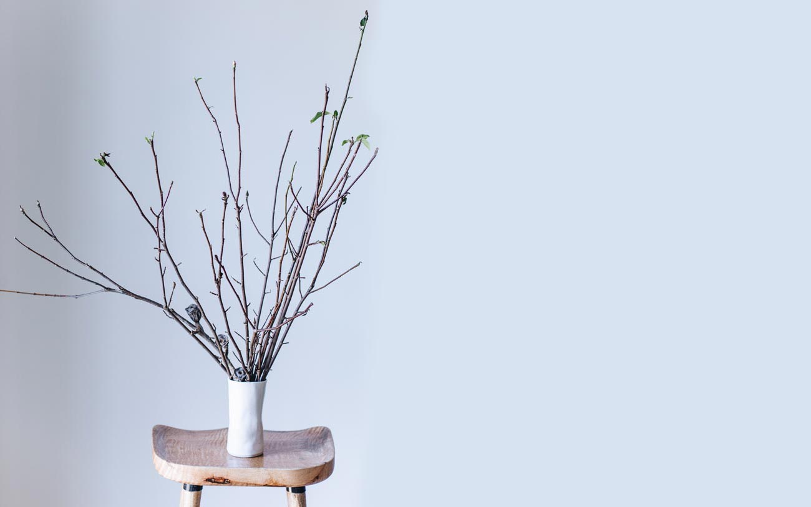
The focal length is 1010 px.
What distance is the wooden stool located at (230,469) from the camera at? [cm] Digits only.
229.2
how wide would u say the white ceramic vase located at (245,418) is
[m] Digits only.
0.078
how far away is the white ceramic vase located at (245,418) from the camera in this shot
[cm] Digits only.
236.2
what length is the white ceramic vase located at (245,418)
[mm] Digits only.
174
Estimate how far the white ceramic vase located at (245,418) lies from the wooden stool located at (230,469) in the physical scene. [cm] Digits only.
12.7
